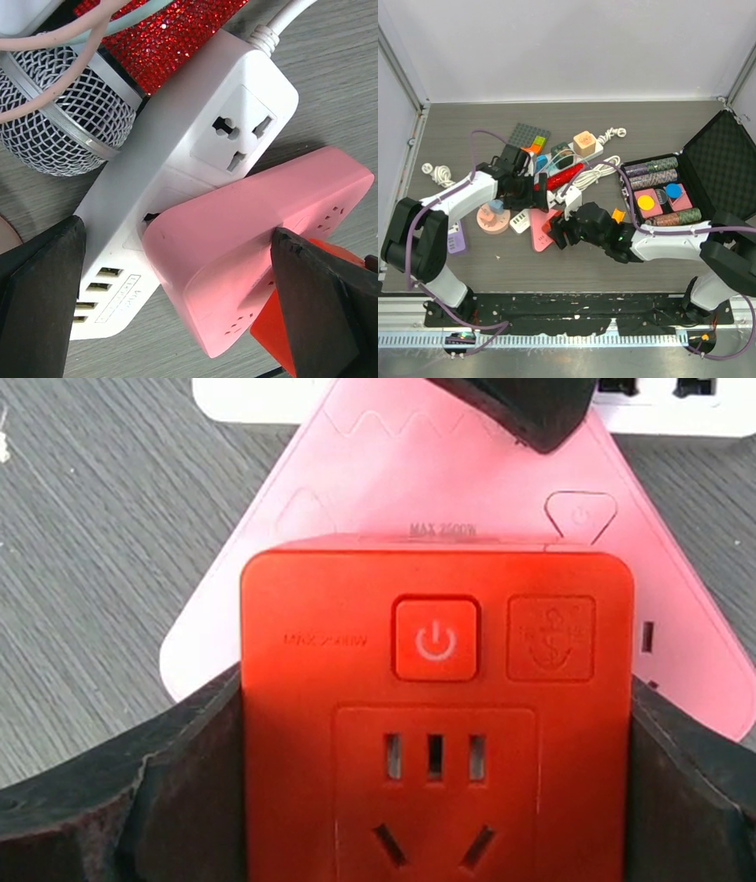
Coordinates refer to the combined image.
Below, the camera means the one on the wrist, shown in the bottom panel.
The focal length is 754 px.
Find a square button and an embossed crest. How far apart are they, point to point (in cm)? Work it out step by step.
Square button: pixel (435, 639), depth ≈ 11.3 cm
Embossed crest: pixel (549, 637), depth ≈ 11.3 cm
Offset in the image plane ≈ 1.7 cm
Depth offset = 11.3 - 11.3 = 0.0 cm
Distance = √(offset in the image plane² + depth offset²) = √(1.7² + 0.0²) = 1.7 cm
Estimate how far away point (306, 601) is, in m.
0.114
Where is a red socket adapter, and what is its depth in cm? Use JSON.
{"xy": [435, 731], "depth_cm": 11.4}
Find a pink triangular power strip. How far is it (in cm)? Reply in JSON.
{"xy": [391, 479], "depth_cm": 17.6}
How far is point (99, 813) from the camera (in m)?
0.074
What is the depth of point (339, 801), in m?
0.116
